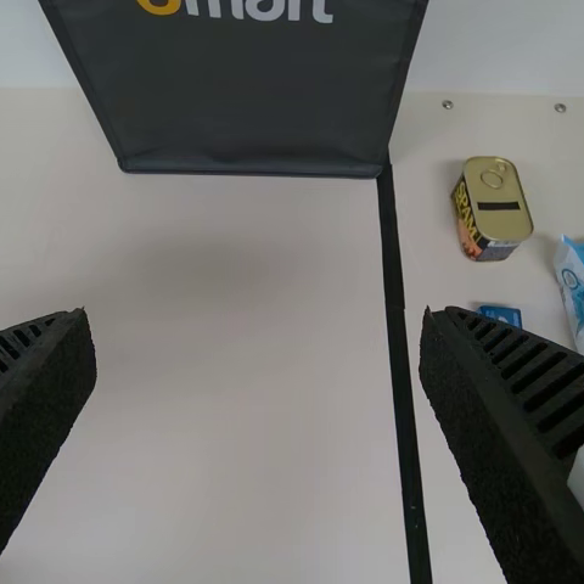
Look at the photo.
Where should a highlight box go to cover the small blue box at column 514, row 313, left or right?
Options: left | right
right

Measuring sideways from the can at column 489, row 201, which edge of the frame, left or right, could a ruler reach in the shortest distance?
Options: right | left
right

